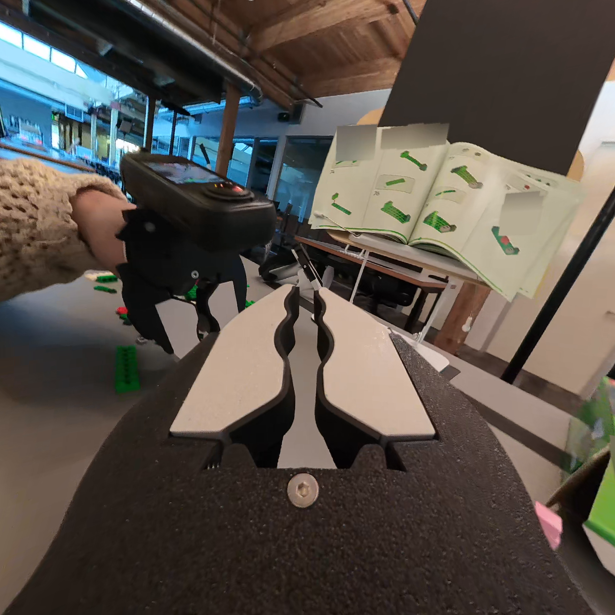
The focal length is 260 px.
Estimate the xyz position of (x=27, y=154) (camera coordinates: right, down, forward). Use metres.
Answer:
(-2.880, -1.574, 2.690)

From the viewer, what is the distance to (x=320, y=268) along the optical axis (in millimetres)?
2625

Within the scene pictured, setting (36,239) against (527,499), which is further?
(36,239)

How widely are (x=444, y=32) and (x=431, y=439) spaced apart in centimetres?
62.4

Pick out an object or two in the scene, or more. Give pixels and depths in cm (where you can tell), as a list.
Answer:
- wider green plate (128, 368): 22.7 cm
- open instruction booklet (433, 199): 38.5 cm
- green box (598, 453)

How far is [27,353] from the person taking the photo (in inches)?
8.44

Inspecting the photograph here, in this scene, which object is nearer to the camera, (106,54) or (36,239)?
(36,239)

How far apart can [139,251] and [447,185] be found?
401 mm

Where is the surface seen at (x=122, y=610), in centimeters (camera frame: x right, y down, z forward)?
(-2.6, 4.2, 3.6)

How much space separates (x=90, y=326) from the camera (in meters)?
0.273

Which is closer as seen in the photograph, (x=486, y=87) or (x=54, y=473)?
(x=54, y=473)

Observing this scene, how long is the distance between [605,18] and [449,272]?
407 millimetres

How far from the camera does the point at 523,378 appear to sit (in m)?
2.777

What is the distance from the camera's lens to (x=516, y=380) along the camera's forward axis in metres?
2.611

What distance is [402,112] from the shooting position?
0.431 metres

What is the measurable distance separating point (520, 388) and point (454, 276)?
9.331 ft

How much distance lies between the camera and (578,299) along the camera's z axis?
2.732 m

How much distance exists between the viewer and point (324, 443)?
0.214m
